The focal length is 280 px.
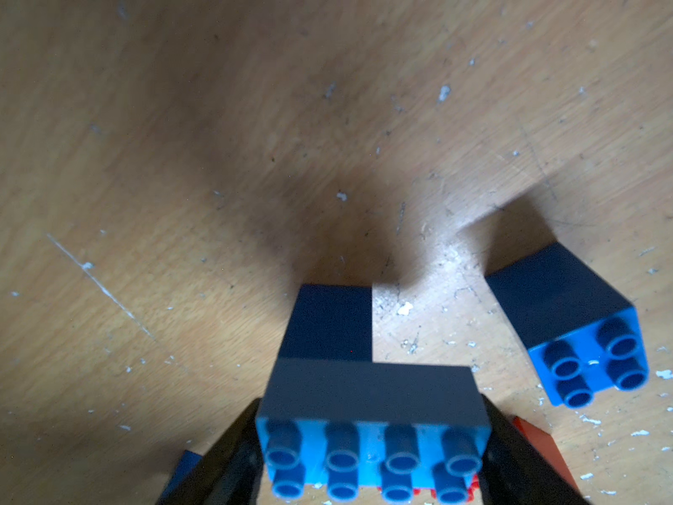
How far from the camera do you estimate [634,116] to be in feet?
0.273

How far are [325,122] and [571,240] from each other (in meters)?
0.104

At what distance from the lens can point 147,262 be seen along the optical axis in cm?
12.9

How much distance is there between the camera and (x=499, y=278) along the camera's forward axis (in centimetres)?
11.1

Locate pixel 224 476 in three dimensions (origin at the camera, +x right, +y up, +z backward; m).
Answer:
(-0.027, -0.051, -0.072)

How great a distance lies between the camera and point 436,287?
4.74 inches

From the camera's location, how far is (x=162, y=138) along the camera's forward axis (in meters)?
0.104

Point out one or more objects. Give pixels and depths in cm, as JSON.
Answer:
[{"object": "light blue brick", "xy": [367, 393], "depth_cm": 8.0}]

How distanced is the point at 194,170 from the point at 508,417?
197 millimetres

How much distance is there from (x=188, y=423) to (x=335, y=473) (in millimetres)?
140

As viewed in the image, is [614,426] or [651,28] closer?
[651,28]

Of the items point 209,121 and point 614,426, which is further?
point 614,426

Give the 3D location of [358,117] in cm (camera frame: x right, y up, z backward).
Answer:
(0.8, 4.2, -9.3)

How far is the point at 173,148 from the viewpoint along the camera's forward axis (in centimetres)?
10.5

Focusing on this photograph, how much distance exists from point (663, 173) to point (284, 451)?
15.0cm

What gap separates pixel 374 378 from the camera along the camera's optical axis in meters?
0.084

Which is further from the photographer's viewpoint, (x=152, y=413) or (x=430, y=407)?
(x=152, y=413)

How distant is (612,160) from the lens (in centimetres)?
9.0
